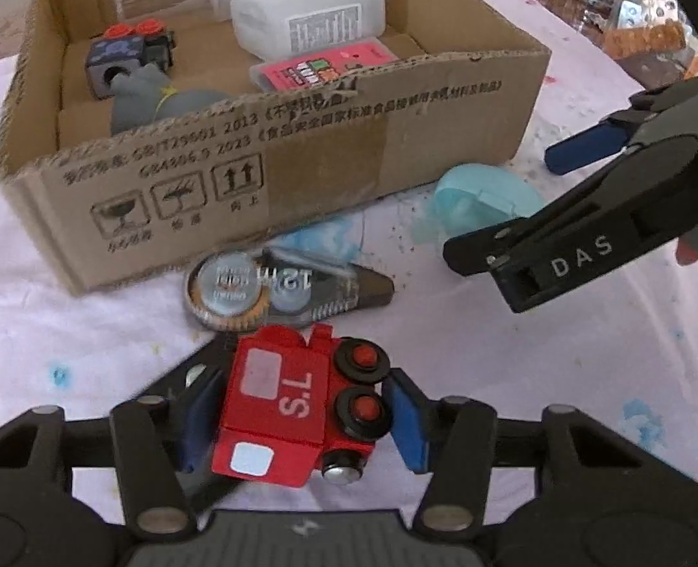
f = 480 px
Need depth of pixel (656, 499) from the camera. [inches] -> 2.3 inches
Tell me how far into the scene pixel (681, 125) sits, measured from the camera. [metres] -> 0.145 metres
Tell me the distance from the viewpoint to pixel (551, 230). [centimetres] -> 15.0 centimetres
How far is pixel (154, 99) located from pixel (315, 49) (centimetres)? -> 12.1 centimetres
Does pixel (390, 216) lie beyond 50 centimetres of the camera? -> Nope
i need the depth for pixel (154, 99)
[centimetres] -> 18.9 centimetres
